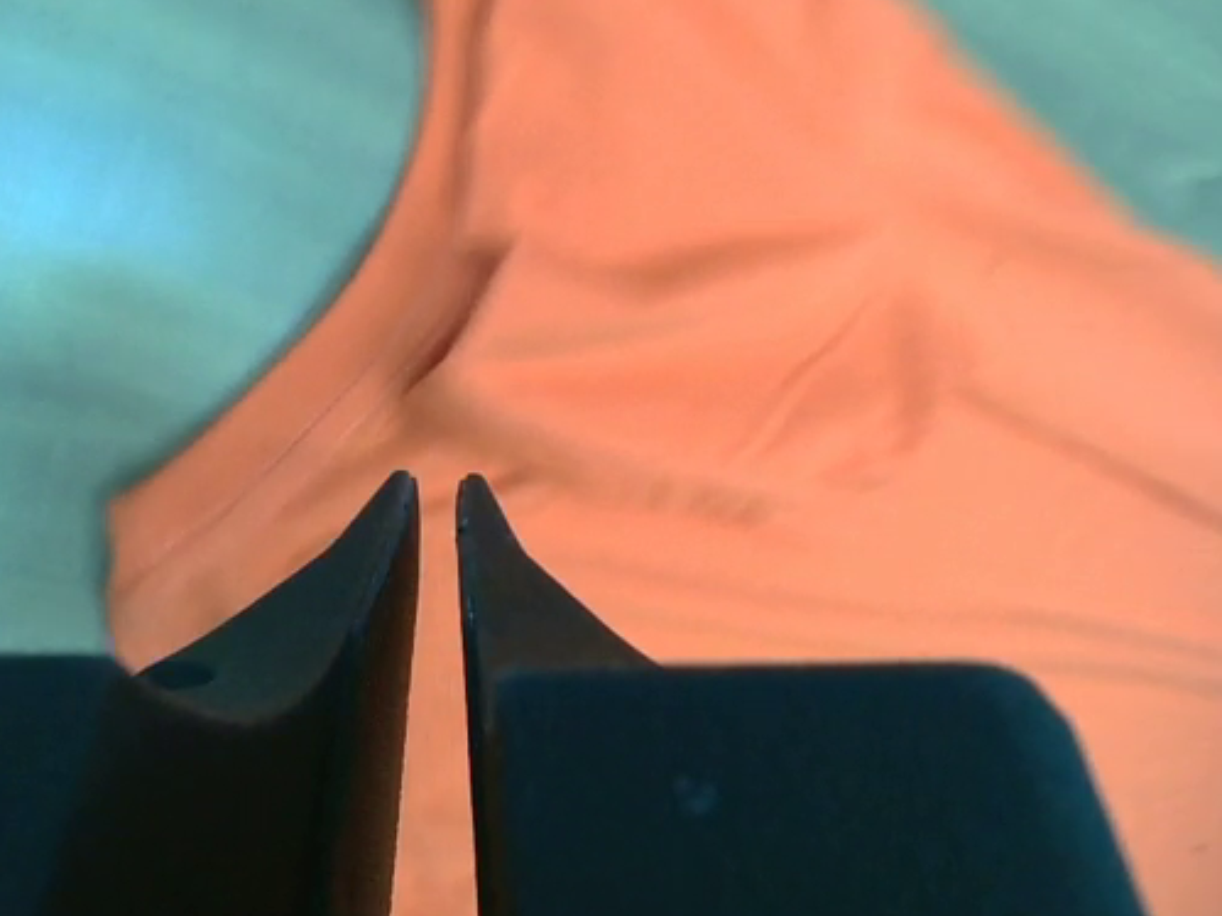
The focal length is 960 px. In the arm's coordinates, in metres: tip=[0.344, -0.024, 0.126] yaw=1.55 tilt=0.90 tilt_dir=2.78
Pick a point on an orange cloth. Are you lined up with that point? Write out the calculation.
Orange cloth: pixel (802, 356)
Spot straight below the gripper: (291, 433)
Offset right in the picture ≈ 0.157 m
Offset up in the picture ≈ 0.018 m
Picture right, in the arm's axes = (cos(yaw), sin(yaw)) = (cos(1.55), sin(1.55)) = (0.021, 1.000)
Picture up, in the arm's axes = (-sin(yaw), cos(yaw)) = (-1.000, 0.021)
Move = offset right · picture right + offset up · picture up = 0.157 · (0.021, 1.000) + 0.018 · (-1.000, 0.021) = (-0.015, 0.157) m
New position = tip + move = (0.344, -0.024) + (-0.015, 0.157) = (0.329, 0.133) m
Length of the move = √((-0.015)² + 0.157²) = 0.158 m
Lined up (within 0.02 m)? 0.158 ≥ 0.02, so no
